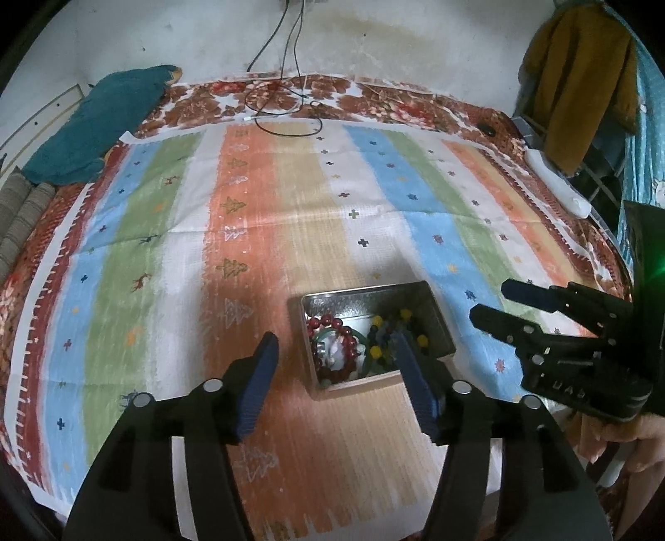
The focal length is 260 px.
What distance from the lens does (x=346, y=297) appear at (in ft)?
0.857

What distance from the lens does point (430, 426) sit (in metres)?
0.069

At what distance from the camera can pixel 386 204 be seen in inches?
17.15

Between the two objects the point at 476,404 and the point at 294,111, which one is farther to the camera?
the point at 294,111

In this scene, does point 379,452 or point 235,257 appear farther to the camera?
point 235,257

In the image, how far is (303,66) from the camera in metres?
0.738

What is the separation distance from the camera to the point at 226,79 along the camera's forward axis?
0.688 m

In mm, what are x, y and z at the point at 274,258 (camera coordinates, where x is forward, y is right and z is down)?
(336, -84, -22)

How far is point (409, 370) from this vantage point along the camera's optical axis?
3.81 inches

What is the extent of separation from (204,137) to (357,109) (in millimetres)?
498

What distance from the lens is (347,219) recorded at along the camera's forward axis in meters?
0.400

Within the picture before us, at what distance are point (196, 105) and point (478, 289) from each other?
91.3 centimetres

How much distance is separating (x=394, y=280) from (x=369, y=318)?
0.079 meters

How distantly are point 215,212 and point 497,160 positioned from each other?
0.961 m

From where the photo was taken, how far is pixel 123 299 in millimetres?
253

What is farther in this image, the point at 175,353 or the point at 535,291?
the point at 175,353

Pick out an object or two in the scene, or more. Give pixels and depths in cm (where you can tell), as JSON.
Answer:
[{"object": "striped cloth", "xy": [258, 233], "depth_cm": 35.6}, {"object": "metal tin", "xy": [437, 316], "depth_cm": 25.6}, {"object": "red bead bracelet", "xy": [333, 325]}]

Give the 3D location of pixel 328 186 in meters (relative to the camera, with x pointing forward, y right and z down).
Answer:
(0.446, -0.016, -0.161)
